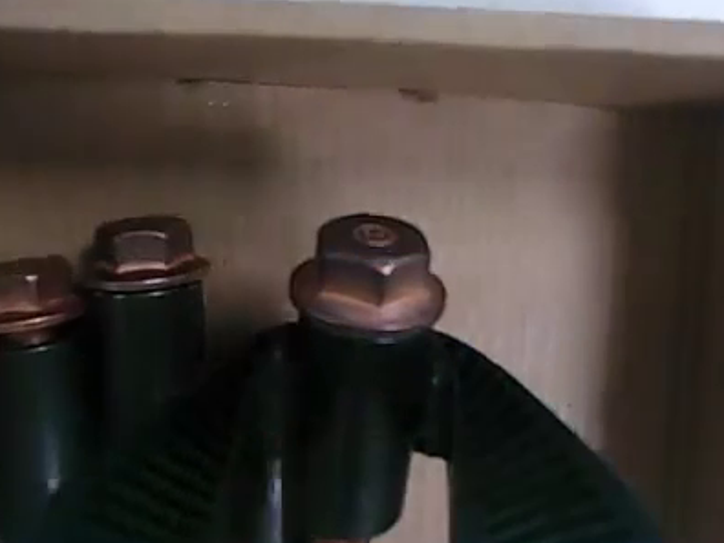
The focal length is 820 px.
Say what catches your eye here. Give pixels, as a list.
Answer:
- box [333,53]

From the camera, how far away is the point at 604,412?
0.162 meters

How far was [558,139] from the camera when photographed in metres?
0.154

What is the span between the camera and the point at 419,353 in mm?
118

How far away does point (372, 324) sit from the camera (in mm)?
111

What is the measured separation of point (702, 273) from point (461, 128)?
0.177 ft

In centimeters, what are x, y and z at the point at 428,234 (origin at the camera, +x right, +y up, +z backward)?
(1.3, 0.7, -15.5)

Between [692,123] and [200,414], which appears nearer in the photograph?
[200,414]

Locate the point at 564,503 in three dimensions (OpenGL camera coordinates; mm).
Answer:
(22, -25, -92)

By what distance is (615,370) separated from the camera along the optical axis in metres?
0.161

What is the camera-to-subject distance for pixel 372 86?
0.475ft

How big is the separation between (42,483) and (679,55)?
0.384ft

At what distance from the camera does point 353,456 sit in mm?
121

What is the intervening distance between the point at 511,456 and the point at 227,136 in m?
0.080

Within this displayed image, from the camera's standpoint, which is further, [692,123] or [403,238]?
[692,123]

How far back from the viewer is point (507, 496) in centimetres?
9.4

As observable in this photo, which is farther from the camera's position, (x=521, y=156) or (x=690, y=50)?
(x=521, y=156)

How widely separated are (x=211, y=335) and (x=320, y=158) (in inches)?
1.53
